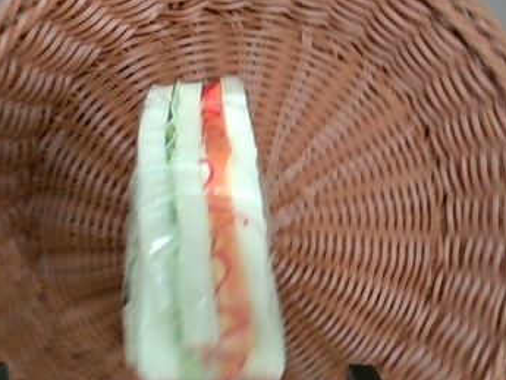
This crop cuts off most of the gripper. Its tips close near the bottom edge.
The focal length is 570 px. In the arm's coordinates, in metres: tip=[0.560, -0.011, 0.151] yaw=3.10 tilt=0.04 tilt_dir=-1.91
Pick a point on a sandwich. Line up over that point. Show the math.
Sandwich: at (198, 257)
Where the gripper would land: (184, 347)
Gap right in the image ≈ 0.004 m
Gap up in the image ≈ 0.024 m
Image right, in the arm's axes = (cos(yaw), sin(yaw)) = (cos(3.10), sin(3.10)) = (-0.999, 0.042)
Image up, in the arm's axes = (-sin(yaw), cos(yaw)) = (-0.042, -0.999)
Move = gap right × image right + gap up × image up = 0.004 × (-0.999, 0.042) + 0.024 × (-0.042, -0.999) = (-0.005, -0.024) m
Goal = tip + move = (0.560, -0.011) + (-0.005, -0.024) = (0.555, -0.035) m
Length of the move = √((-0.005)² + (-0.024)²) = 0.025 m
Lined up to begin with (within 0.02 m)? 0.025 ≥ 0.02, so no
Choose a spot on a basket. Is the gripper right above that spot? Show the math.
Basket: at (411, 198)
Where the gripper would land: (184, 347)
Gap right in the image ≈ 0.114 m
Gap up in the image ≈ 0.031 m
Image right, in the arm's axes = (cos(yaw), sin(yaw)) = (cos(3.10), sin(3.10)) = (-0.999, 0.042)
Image up, in the arm's axes = (-sin(yaw), cos(yaw)) = (-0.042, -0.999)
Move = gap right × image right + gap up × image up = 0.114 × (-0.999, 0.042) + 0.031 × (-0.042, -0.999) = (-0.115, -0.026) m
Goal = tip + move = (0.560, -0.011) + (-0.115, -0.026) = (0.445, -0.037) m
Length of the move = √((-0.115)² + (-0.026)²) = 0.118 m
Lined up (within 0.02 m)? 0.118 ≥ 0.02, so no
